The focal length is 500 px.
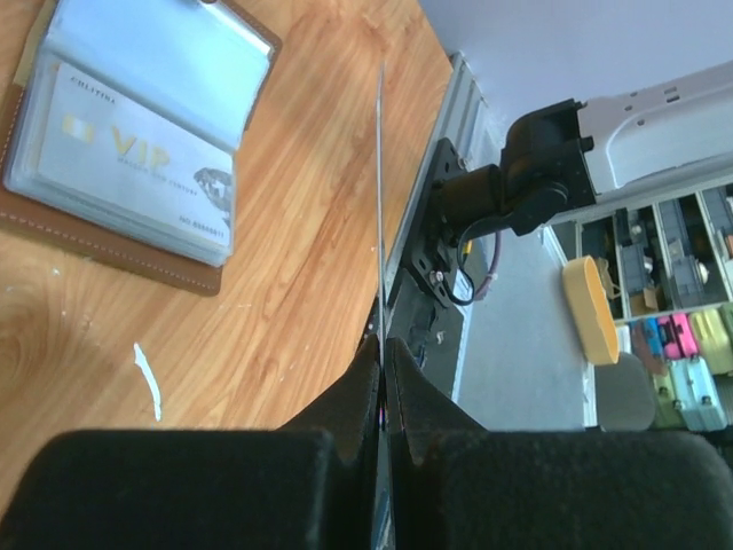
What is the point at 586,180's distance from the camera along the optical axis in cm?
38.0

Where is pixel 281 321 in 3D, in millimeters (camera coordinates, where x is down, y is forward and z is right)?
(26, 284, -48)

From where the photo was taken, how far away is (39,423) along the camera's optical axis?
17.7cm

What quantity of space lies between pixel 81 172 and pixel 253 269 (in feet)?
0.331

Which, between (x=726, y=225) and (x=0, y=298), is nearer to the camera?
(x=0, y=298)

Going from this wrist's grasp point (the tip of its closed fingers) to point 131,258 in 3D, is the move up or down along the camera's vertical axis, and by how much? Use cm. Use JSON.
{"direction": "up", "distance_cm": 2.7}

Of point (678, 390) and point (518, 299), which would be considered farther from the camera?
point (678, 390)

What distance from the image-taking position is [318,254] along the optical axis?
1.065 ft

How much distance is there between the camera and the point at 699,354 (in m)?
3.598

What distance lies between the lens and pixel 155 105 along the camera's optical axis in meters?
0.234

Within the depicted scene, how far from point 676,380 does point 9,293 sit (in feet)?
13.697

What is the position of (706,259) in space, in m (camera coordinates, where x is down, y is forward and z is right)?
(-0.131, 4.003, 2.864)

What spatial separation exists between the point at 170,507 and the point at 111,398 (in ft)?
0.636

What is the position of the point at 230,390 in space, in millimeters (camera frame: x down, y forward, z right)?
(56, 245, -66)

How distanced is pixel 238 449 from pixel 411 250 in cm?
38.4

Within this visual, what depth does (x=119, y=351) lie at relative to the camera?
20.6 cm

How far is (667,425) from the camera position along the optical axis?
11.905ft

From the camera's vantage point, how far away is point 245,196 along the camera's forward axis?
0.285 m

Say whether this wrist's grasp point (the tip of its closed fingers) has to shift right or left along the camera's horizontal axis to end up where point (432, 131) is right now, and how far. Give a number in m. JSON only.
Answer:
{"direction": "right", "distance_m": 0.065}

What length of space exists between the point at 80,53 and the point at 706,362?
14.542 ft

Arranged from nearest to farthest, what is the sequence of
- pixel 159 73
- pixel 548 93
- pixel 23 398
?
pixel 23 398 < pixel 159 73 < pixel 548 93

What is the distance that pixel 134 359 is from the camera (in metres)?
0.211

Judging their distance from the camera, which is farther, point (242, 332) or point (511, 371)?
point (511, 371)

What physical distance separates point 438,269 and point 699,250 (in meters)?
4.584

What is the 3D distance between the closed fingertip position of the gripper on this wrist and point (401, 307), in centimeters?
24.5

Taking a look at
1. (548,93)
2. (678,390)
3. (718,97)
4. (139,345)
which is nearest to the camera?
(139,345)

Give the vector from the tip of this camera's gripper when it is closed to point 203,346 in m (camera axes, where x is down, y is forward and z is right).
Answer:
(0.014, 0.090, -0.084)
